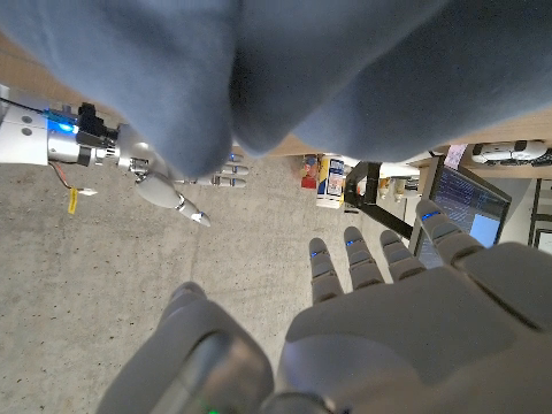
Quick one: depth of the spot at pixel (x=482, y=183)?
A) 0.69 meters B) 0.41 meters
=> A)
Quick one: depth of the blue hoodie located at (x=278, y=69)?
A) 0.13 meters B) 0.28 meters C) 0.58 meters D) 0.06 meters
=> D)
Quick one: depth of the spot at pixel (x=413, y=123)?
A) 0.19 meters B) 0.13 meters C) 0.09 meters D) 0.06 meters
=> C)
Quick one: depth of the spot at pixel (x=2, y=173)?
A) 2.57 meters B) 5.09 meters C) 1.30 meters D) 0.66 meters
=> D)
Quick one: depth of the spot at pixel (x=426, y=101)?
A) 0.05 meters B) 0.13 meters C) 0.08 meters D) 0.03 meters
=> C)
Quick one: depth of the spot at pixel (x=56, y=336)?
A) 0.72 meters B) 1.56 meters
=> A)
